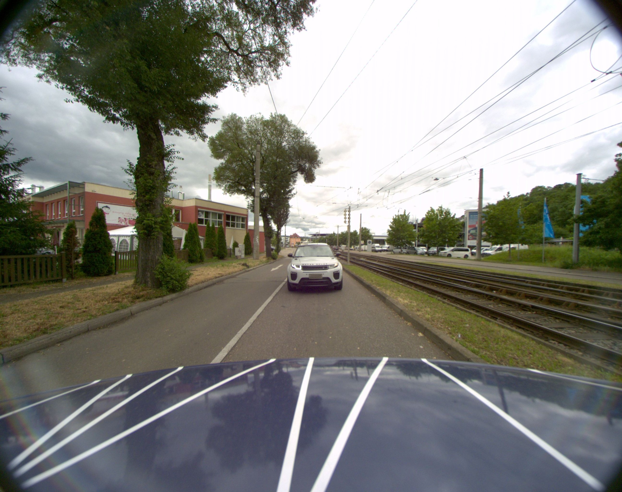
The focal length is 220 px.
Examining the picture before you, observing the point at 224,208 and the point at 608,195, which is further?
the point at 224,208

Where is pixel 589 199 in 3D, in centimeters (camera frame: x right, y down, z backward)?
(2105, -372, -1659)

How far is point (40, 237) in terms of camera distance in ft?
27.0

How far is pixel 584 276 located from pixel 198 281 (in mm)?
24441

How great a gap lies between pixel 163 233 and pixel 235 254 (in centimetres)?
1892

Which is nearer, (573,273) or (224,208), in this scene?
(573,273)

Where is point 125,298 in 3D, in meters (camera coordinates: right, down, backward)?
(-5.04, 1.34, -5.90)

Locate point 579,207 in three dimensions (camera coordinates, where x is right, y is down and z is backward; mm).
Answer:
(21634, -3277, -17702)

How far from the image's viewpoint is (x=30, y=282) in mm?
7238

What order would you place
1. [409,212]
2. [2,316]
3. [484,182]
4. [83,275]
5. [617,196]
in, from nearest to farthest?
[2,316], [83,275], [617,196], [484,182], [409,212]

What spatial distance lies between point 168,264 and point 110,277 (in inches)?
200

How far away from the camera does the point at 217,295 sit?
7844 mm

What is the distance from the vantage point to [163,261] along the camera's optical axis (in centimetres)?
708

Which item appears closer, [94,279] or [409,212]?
[94,279]

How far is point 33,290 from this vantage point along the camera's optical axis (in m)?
7.18

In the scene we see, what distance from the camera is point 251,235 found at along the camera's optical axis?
3417 centimetres

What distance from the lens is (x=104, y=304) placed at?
5.32 metres

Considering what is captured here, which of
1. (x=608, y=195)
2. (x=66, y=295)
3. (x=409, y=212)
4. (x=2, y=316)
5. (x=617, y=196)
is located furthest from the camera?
(x=409, y=212)

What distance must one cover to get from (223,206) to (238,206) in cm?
261

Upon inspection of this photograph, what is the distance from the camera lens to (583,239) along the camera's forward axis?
16741 mm

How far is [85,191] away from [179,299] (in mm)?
21671

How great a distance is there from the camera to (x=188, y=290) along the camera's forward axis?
726 cm

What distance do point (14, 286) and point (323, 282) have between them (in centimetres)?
972
